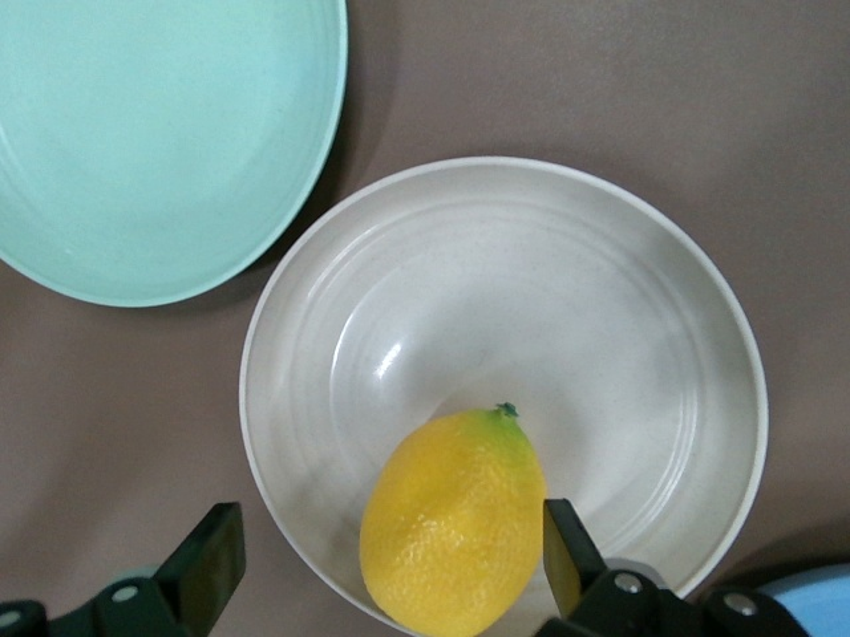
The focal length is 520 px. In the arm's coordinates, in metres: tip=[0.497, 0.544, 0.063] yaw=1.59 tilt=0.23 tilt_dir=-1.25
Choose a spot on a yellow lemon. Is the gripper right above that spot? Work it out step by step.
Yellow lemon: pixel (456, 518)
Spot straight below the gripper: (395, 505)
Offset right in the image ~ 0.020 m
Offset up in the image ~ 0.000 m
Image right, in the arm's axes = (cos(yaw), sin(yaw)) = (cos(1.59), sin(1.59)) = (-0.019, 1.000)
Image up, in the arm's axes = (-sin(yaw), cos(yaw)) = (-1.000, -0.019)
Move = offset right * image right + offset up * image up = 0.020 * (-0.019, 1.000) + 0.000 * (-1.000, -0.019) = (0.000, 0.020) m
Target = tip + move = (0.497, 0.544) + (0.000, 0.020) = (0.497, 0.564) m
Distance to move = sqrt(0.000**2 + 0.020**2) = 0.02000 m
Lined up (within 0.02 m)? 0.02000 >= 0.02, so no
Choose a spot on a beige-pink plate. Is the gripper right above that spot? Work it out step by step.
Beige-pink plate: pixel (530, 267)
Spot straight below the gripper: (395, 505)
Offset right in the image ~ 0.040 m
Offset up in the image ~ 0.072 m
Image right, in the arm's axes = (cos(yaw), sin(yaw)) = (cos(1.59), sin(1.59)) = (-0.019, 1.000)
Image up, in the arm's axes = (-sin(yaw), cos(yaw)) = (-1.000, -0.019)
Move = offset right * image right + offset up * image up = 0.040 * (-0.019, 1.000) + 0.072 * (-1.000, -0.019) = (-0.073, 0.039) m
Target = tip + move = (0.497, 0.544) + (-0.073, 0.039) = (0.424, 0.583) m
Distance to move = sqrt((-0.073)**2 + 0.039**2) = 0.083 m
Lined up (within 0.02 m)? 0.083 >= 0.02, so no
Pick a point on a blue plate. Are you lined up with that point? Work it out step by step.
Blue plate: pixel (813, 608)
Spot straight below the gripper: (395, 505)
Offset right in the image ~ 0.142 m
Offset up in the image ~ -0.047 m
Image right, in the arm's axes = (cos(yaw), sin(yaw)) = (cos(1.59), sin(1.59)) = (-0.019, 1.000)
Image up, in the arm's axes = (-sin(yaw), cos(yaw)) = (-1.000, -0.019)
Move = offset right * image right + offset up * image up = 0.142 * (-0.019, 1.000) + (-0.047) * (-1.000, -0.019) = (0.044, 0.143) m
Target = tip + move = (0.497, 0.544) + (0.044, 0.143) = (0.541, 0.687) m
Distance to move = sqrt(0.044**2 + 0.143**2) = 0.150 m
Lined up (within 0.02 m)? 0.150 >= 0.02, so no
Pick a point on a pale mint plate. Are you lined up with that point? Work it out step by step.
Pale mint plate: pixel (145, 133)
Spot straight below the gripper: (395, 505)
Offset right in the image ~ -0.125 m
Offset up in the image ~ 0.129 m
Image right, in the arm's axes = (cos(yaw), sin(yaw)) = (cos(1.59), sin(1.59)) = (-0.019, 1.000)
Image up, in the arm's axes = (-sin(yaw), cos(yaw)) = (-1.000, -0.019)
Move = offset right * image right + offset up * image up = -0.125 * (-0.019, 1.000) + 0.129 * (-1.000, -0.019) = (-0.127, -0.127) m
Target = tip + move = (0.497, 0.544) + (-0.127, -0.127) = (0.370, 0.417) m
Distance to move = sqrt((-0.127)**2 + (-0.127)**2) = 0.180 m
Lined up (within 0.02 m)? 0.180 >= 0.02, so no
